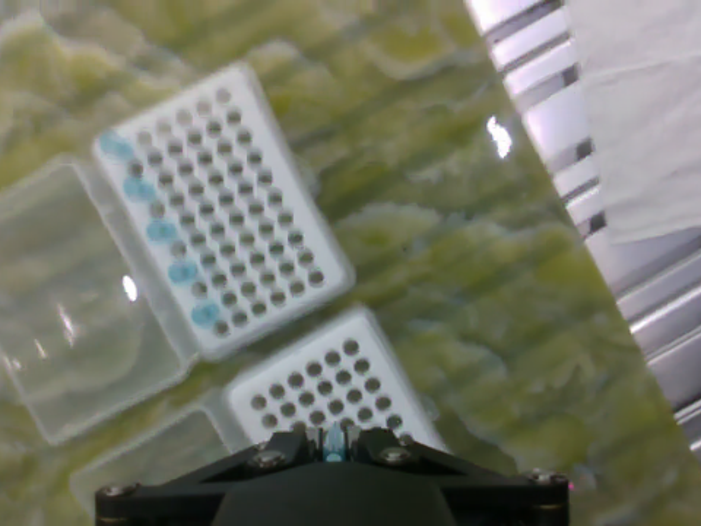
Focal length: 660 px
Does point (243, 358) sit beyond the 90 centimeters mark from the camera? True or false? False
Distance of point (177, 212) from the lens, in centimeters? The distance from the camera to point (177, 212) is 31.5 centimeters.
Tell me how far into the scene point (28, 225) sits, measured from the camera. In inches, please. The range from the camera to point (28, 225) is 14.4 inches.
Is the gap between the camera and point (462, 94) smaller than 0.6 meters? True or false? True
